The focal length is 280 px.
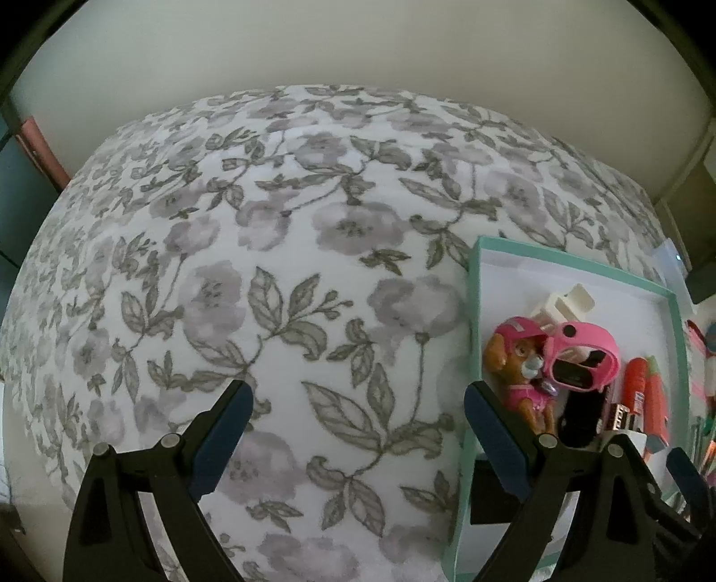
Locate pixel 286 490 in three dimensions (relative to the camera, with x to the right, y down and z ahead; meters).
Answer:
(-0.045, 0.116, 0.143)

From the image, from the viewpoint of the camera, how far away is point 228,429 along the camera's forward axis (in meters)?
0.08

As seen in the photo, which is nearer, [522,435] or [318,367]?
[522,435]

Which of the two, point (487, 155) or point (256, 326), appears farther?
point (487, 155)

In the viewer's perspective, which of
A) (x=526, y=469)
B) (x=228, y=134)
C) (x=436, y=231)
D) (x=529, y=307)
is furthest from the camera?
(x=228, y=134)

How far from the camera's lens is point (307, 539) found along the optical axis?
12.9 cm

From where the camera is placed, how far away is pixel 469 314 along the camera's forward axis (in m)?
0.18

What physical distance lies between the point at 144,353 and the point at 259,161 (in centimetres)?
22.3

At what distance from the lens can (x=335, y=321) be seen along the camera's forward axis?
186 millimetres

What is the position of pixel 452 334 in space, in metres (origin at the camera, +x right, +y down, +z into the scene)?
(0.065, 0.018, 0.180)

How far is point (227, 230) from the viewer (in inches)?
8.69

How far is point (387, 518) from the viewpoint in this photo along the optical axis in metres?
0.14

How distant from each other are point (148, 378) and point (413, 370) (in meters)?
0.21

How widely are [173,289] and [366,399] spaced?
0.18m

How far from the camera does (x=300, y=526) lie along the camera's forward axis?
0.437ft

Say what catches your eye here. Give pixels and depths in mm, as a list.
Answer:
- floral sheet (269, 269): 203 mm

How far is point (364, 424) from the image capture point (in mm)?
160

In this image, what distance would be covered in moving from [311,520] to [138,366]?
18.3 cm
